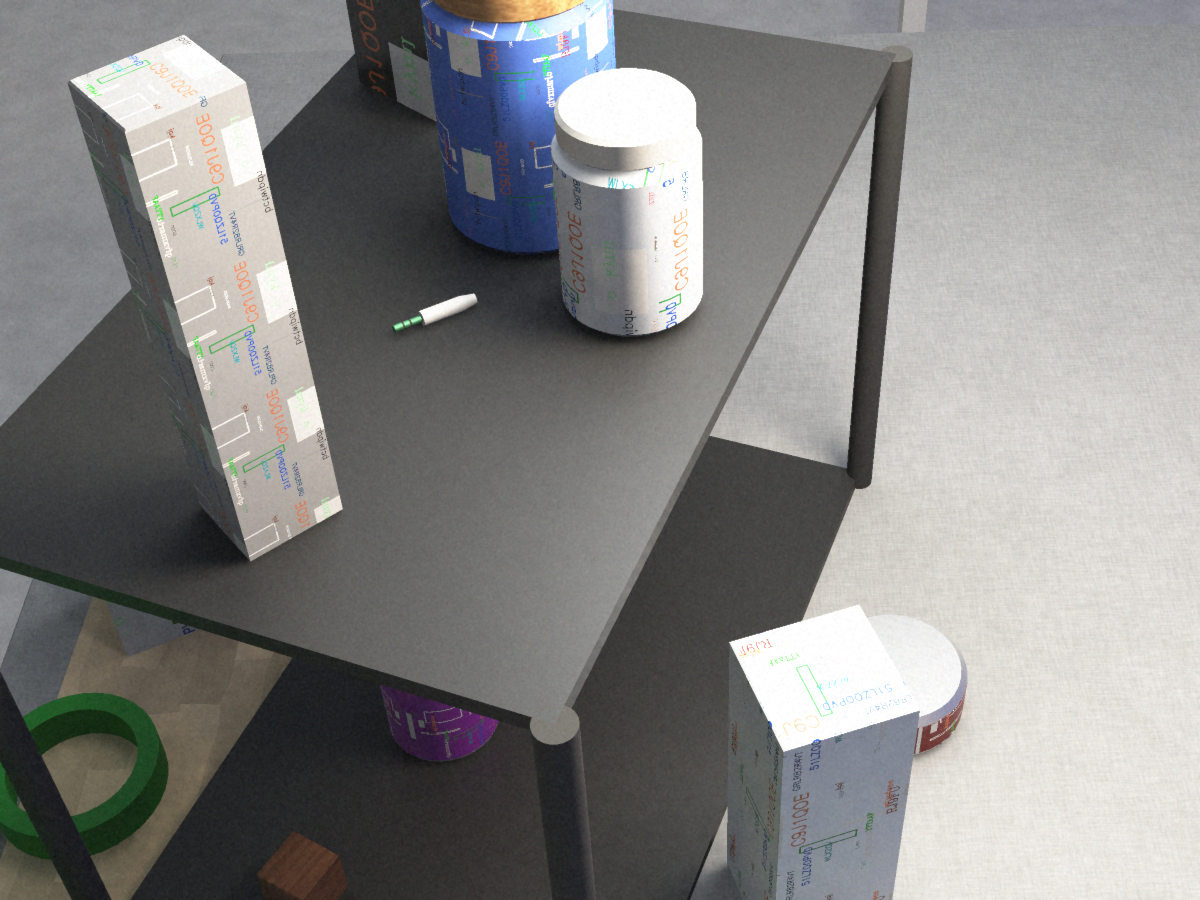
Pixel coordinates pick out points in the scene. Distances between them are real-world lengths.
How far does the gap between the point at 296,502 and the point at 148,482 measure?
78 mm

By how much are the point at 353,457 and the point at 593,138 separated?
164mm

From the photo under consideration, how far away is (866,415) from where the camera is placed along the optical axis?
1057 millimetres

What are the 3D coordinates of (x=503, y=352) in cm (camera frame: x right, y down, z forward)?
(-4.3, -4.3, 71.8)

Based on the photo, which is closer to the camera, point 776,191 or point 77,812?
point 776,191

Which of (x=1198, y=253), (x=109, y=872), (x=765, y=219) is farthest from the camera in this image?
(x=1198, y=253)

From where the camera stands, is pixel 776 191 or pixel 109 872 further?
pixel 109 872

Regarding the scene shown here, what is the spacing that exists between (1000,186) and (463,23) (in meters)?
0.767

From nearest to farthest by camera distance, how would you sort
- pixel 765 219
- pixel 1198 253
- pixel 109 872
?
pixel 765 219 < pixel 109 872 < pixel 1198 253

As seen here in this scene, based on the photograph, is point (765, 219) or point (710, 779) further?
point (710, 779)

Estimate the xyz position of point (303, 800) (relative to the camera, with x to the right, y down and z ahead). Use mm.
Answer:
(-171, 202, 935)

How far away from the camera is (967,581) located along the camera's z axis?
104.1cm

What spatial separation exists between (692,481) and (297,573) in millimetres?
510

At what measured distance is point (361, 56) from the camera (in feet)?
2.859

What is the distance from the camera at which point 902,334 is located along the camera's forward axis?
1219mm

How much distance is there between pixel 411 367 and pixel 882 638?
0.385 meters

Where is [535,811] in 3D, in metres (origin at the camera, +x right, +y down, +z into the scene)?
(-0.037, 0.205, 0.922)

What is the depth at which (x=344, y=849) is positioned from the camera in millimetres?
910

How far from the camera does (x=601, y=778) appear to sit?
3.070 ft

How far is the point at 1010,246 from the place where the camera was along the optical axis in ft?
4.231

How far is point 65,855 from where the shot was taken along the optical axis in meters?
0.812

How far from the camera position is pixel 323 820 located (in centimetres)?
92.4

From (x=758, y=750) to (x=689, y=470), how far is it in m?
0.170
